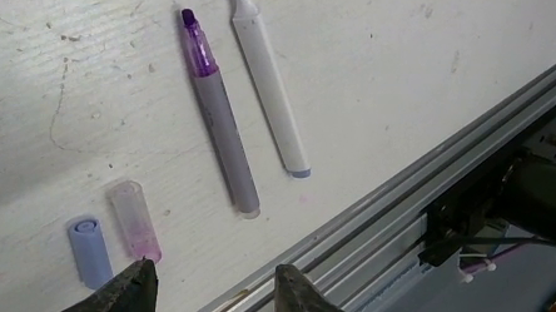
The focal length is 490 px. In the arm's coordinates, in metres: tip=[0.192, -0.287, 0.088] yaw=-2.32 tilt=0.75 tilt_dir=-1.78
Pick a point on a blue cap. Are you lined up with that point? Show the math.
Blue cap: at (85, 236)
Where the gripper would land if it went straight down: (104, 188)
Offset right in the picture ≈ -0.013 m
Offset up in the picture ≈ -0.015 m
Picture right, in the arm's axes = (cos(yaw), sin(yaw)) = (cos(-2.32), sin(-2.32)) = (-0.681, -0.732)
Picture up, in the arm's axes = (-sin(yaw), cos(yaw)) = (0.732, -0.681)
Move = offset right × picture right + offset up × picture up = -0.013 × (-0.681, -0.732) + (-0.015) × (0.732, -0.681) = (-0.002, 0.020) m
New position = tip + move = (0.192, -0.287) + (-0.002, 0.020) = (0.190, -0.267) m
Length of the move = √((-0.002)² + 0.020²) = 0.02010 m
Lined up (within 0.02 m)? 0.02010 ≥ 0.02, so no
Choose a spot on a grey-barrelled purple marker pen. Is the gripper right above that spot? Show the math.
Grey-barrelled purple marker pen: at (208, 82)
Where the gripper would land if it went straight down: (104, 188)
Offset right in the picture ≈ 0.045 m
Offset up in the picture ≈ 0.038 m
Picture right, in the arm's axes = (cos(yaw), sin(yaw)) = (cos(-2.32), sin(-2.32)) = (-0.681, -0.732)
Picture up, in the arm's axes = (-sin(yaw), cos(yaw)) = (0.732, -0.681)
Move = offset right × picture right + offset up × picture up = 0.045 × (-0.681, -0.732) + 0.038 × (0.732, -0.681) = (-0.003, -0.059) m
New position = tip + move = (0.192, -0.287) + (-0.003, -0.059) = (0.189, -0.346) m
Length of the move = √((-0.003)² + (-0.059)²) = 0.059 m
Lined up (within 0.02 m)? 0.059 ≥ 0.02, so no
